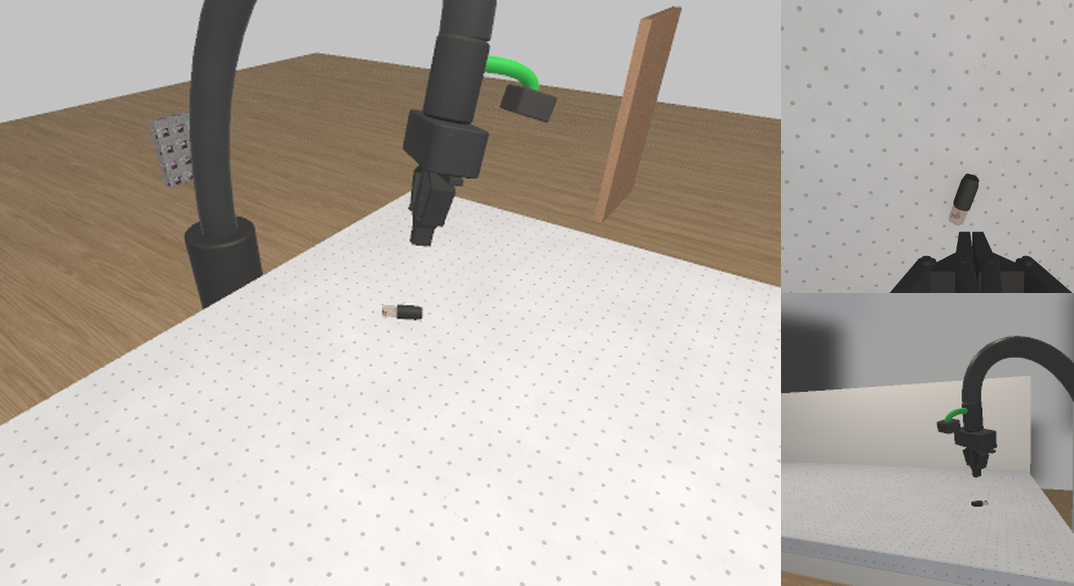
Question: Can you estimate how far the plug at column 964, row 199 is from the spot at column 1007, row 96 in cm? Just the number.
Answer: 8.6

Question: In this picture, how far from the camera is the plug at column 964, row 199 in cm? Just the number.
Answer: 21.0

Question: What's the range from the camera to the spot at column 958, row 7 in cm? Just the number.
Answer: 17.1

Question: Guess how far the spot at column 882, row 23 is from the lens. Use cm. Just the number.
Answer: 17.2

Question: Which of the spot at column 890, row 202 and the spot at column 861, row 79 is the camera farther from?
Answer: spot at column 890, row 202

Question: Taking depth into account, what's the distance between the spot at column 1053, row 13 and the spot at column 861, row 79 in cm? Just the number.
Answer: 14.2

Question: What's the z-distance of the spot at column 1053, row 13 from the camera in cm? Just the number.
Answer: 17.5

